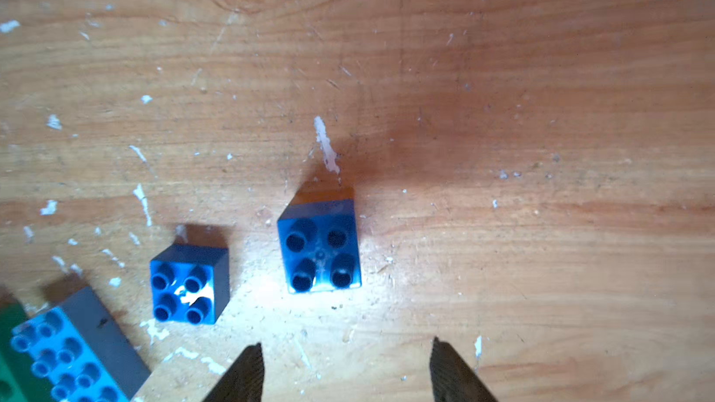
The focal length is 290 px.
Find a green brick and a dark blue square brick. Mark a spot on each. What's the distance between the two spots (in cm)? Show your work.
Green brick: at (9, 396), depth ≈ 16.4 cm
Dark blue square brick: at (317, 227), depth ≈ 11.7 cm
Difference across the image ≈ 20.1 cm
Depth difference = 16.4 - 11.7 = 4.7 cm
Straight-line distance = sqrt(difference across the image^2 + depth difference^2) = sqrt(20.1^2 + 4.7^2) = 20.6 cm
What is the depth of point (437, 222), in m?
0.16
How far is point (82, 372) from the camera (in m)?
0.16
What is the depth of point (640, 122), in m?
0.14
